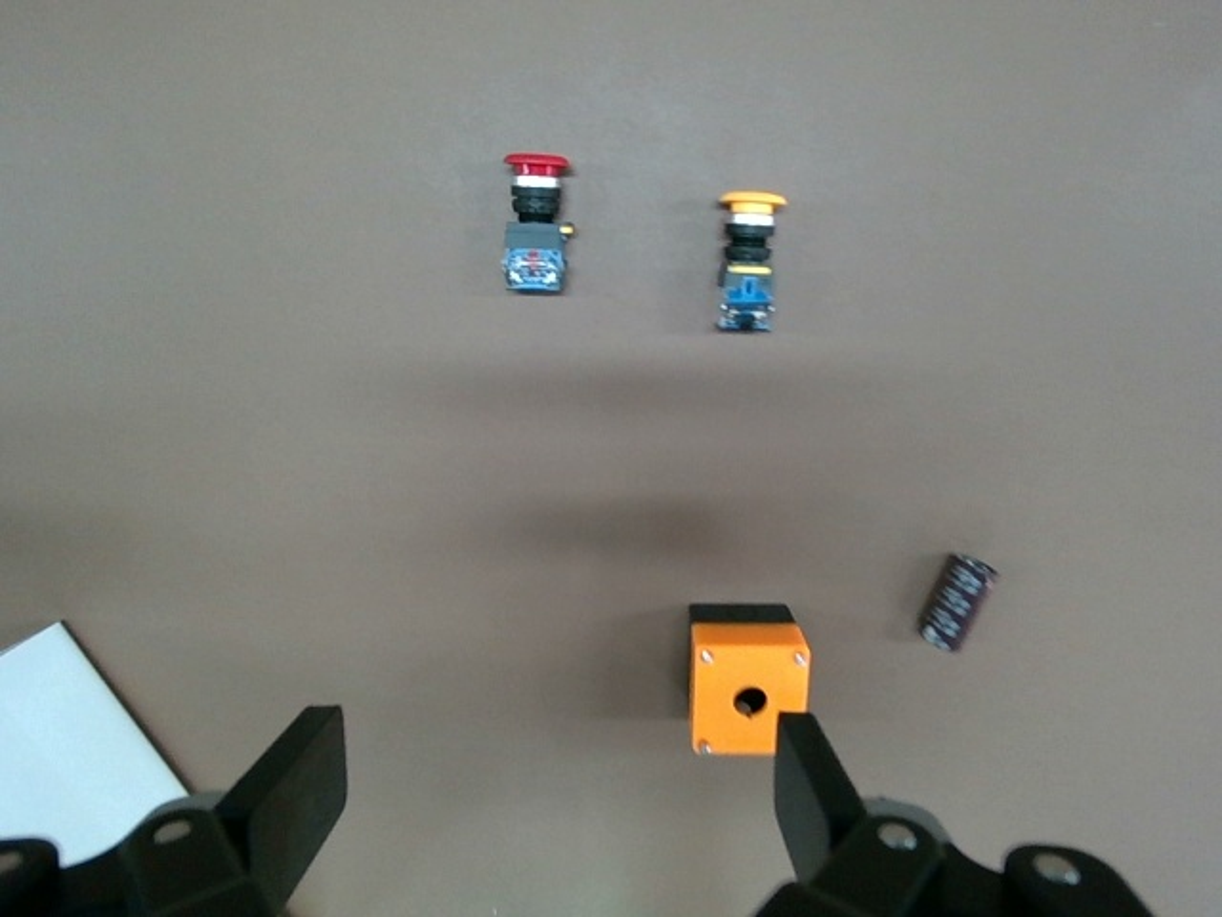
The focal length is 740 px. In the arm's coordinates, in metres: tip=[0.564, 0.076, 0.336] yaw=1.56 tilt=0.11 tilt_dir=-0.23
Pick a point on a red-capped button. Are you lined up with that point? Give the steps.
Red-capped button: at (527, 163)
Spot straight below the gripper: (606, 437)
Offset right in the picture: about -0.043 m
Offset up in the picture: about 0.168 m
Picture right, in the arm's axes = (cos(yaw), sin(yaw)) = (cos(1.56), sin(1.56)) = (0.011, 1.000)
Picture up, in the arm's axes = (-sin(yaw), cos(yaw)) = (-1.000, 0.011)
Move = offset right * picture right + offset up * picture up = -0.043 * (0.011, 1.000) + 0.168 * (-1.000, 0.011) = (-0.168, -0.041) m
Goal = tip + move = (0.564, 0.076) + (-0.168, -0.041) = (0.396, 0.035) m
Length of the move = sqrt((-0.168)^2 + (-0.041)^2) = 0.173 m
Lined up (within 0.02 m)? 0.173 >= 0.02, so no
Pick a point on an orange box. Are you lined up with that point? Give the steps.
Orange box: at (753, 660)
Spot straight below the gripper: (606, 437)
Offset right in the picture: about 0.092 m
Offset up in the picture: about -0.132 m
Picture right, in the arm's axes = (cos(yaw), sin(yaw)) = (cos(1.56), sin(1.56)) = (0.011, 1.000)
Picture up, in the arm's axes = (-sin(yaw), cos(yaw)) = (-1.000, 0.011)
Move = offset right * picture right + offset up * picture up = 0.092 * (0.011, 1.000) + (-0.132) * (-1.000, 0.011) = (0.133, 0.091) m
Goal = tip + move = (0.564, 0.076) + (0.133, 0.091) = (0.697, 0.167) m
Length of the move = sqrt(0.133^2 + 0.091^2) = 0.161 m
Lined up (within 0.02 m)? 0.161 >= 0.02, so no
